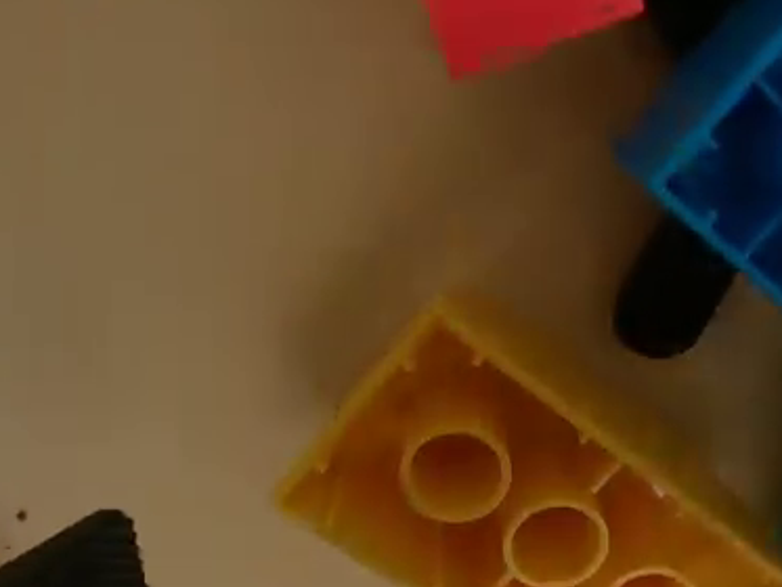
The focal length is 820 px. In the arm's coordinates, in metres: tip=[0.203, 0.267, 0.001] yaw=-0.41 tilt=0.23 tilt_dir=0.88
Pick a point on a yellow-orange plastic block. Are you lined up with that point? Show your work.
Yellow-orange plastic block: at (560, 541)
Where the gripper would land: (495, 498)
Offset right in the image ≈ 0.009 m
Offset up in the image ≈ -0.009 m
Image right, in the arm's axes = (cos(yaw), sin(yaw)) = (cos(-0.41), sin(-0.41)) = (0.917, -0.399)
Image up, in the arm's axes = (-sin(yaw), cos(yaw)) = (0.399, 0.917)
Move = offset right × image right + offset up × image up = 0.009 × (0.917, -0.399) + (-0.009) × (0.399, 0.917) = (0.005, -0.012) m
New position = tip + move = (0.203, 0.267) + (0.005, -0.012) = (0.208, 0.255) m
Distance to move = √(0.005² + (-0.012)²) = 0.013 m
Lined up (within 0.02 m)? 0.013 < 0.02, so yes
